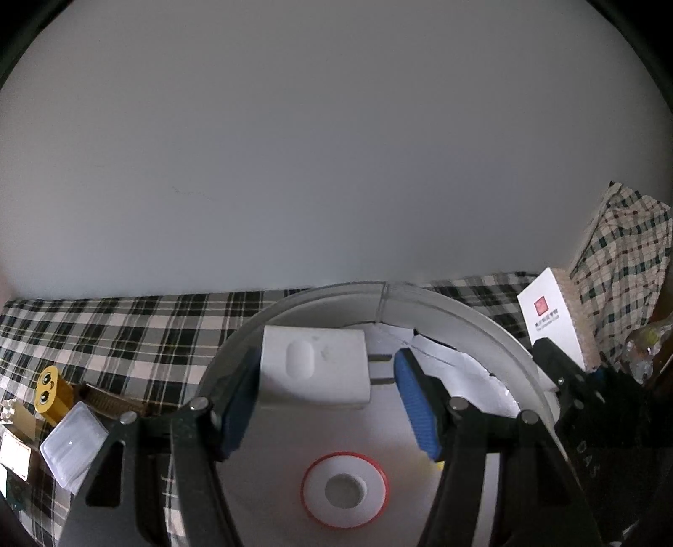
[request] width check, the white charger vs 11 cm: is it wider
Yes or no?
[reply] no
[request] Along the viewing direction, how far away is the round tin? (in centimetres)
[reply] 22.0 cm or so.
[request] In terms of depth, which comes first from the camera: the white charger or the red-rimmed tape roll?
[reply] The white charger is closer to the camera.
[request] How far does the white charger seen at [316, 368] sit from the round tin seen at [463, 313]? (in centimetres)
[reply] 17.7 cm or so.
